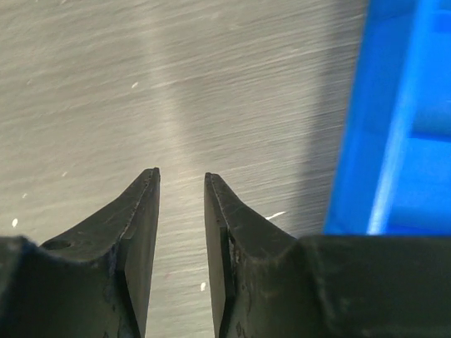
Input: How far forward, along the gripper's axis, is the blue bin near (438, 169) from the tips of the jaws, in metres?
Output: 0.089 metres
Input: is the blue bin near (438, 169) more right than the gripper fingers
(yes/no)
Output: yes
